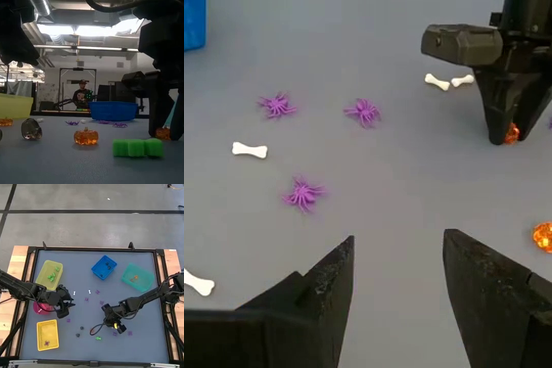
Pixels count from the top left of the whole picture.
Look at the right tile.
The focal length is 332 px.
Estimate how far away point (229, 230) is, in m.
0.219
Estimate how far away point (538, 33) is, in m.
0.234
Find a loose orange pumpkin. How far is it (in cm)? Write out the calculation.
Position in the image: (549, 235)
Edges: (549, 223), (549, 253)
Apparent span = 253 - 223 = 30 px
True span ≈ 2.3 cm
Depth = focal length * true span / apparent span = 332 * 2.3 / 30 = 25.5 cm
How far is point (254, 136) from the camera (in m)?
0.258
